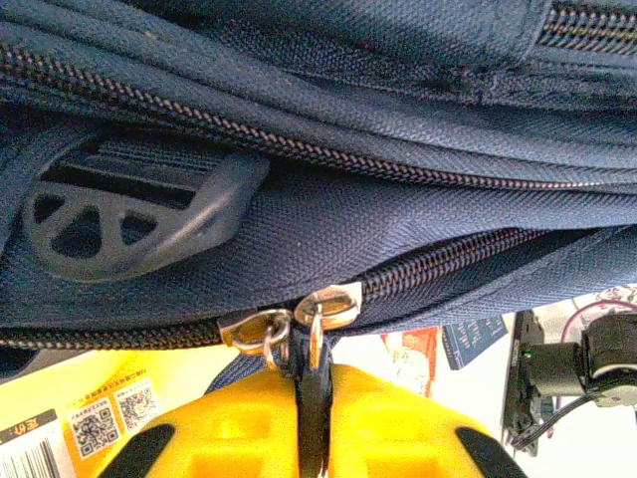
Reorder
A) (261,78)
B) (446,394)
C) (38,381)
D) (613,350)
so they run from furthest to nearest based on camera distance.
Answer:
(613,350) > (446,394) > (38,381) > (261,78)

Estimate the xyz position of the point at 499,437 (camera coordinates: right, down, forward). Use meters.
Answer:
(0.196, 0.205, 0.407)

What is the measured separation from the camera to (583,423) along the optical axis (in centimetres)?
60.3

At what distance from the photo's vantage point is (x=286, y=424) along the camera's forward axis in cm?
6.4

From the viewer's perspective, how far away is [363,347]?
29.8 centimetres

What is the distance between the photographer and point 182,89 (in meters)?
0.074

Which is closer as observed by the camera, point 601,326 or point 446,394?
point 446,394

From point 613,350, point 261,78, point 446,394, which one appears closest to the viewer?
point 261,78

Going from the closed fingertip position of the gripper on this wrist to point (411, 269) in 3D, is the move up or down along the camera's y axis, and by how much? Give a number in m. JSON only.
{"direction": "up", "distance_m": 0.028}

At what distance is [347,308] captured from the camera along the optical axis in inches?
3.21

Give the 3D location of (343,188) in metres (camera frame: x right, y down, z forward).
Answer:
(0.007, -0.011, 0.081)

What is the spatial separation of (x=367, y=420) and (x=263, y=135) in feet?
0.184

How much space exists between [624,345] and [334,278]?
475mm

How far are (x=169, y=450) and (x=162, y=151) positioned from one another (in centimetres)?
5.6

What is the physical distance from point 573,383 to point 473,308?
1.497 ft

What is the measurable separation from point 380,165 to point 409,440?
0.049 metres

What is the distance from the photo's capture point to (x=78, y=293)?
81 mm

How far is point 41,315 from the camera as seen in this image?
0.266 ft

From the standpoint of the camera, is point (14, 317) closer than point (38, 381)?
Yes

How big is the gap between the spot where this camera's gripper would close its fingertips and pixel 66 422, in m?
0.114

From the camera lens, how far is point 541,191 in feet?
0.275

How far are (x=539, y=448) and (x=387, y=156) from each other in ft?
1.771

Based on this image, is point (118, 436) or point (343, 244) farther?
point (118, 436)

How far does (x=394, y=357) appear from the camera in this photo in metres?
0.320

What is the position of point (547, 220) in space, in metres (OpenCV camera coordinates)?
(0.052, -0.005, 0.085)

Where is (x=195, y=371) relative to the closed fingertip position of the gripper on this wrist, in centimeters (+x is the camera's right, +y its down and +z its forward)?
(-5.7, 2.9, 9.5)

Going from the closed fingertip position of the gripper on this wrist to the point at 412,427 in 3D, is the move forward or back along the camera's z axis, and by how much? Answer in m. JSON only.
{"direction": "back", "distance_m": 0.026}
